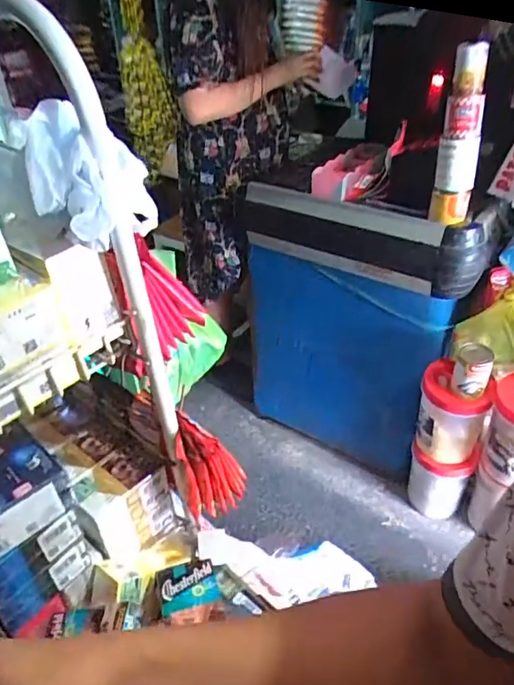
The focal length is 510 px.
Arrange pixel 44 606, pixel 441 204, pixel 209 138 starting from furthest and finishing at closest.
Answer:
pixel 209 138 → pixel 441 204 → pixel 44 606

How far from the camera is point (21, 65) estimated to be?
350mm

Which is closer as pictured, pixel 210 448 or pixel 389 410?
pixel 210 448

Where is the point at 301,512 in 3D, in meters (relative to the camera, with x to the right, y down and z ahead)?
(0.131, 0.496, 1.480)

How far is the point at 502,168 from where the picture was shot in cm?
103.3

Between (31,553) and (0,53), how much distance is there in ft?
1.314

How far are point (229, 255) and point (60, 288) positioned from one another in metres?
1.120

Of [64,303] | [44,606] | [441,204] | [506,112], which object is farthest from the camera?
[441,204]

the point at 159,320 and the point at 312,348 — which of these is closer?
the point at 159,320

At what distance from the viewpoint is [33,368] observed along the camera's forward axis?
1.246 feet

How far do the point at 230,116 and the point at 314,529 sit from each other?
1156 millimetres

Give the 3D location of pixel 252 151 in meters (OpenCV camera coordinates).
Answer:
(-0.013, -0.546, 1.449)

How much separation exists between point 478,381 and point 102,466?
0.883m

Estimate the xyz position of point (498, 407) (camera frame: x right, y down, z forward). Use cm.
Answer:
(56.7, 15.4, 119.4)

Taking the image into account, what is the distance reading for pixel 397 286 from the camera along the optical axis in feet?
3.834

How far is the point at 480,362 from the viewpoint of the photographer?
1.131 meters

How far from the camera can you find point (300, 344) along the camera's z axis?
160.6 centimetres

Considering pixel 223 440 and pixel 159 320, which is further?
pixel 223 440

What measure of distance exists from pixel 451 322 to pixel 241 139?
763 mm

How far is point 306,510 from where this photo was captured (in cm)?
148.6

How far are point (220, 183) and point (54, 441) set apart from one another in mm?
1010

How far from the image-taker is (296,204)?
123.4 cm

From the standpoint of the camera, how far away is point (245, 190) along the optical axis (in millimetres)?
1279
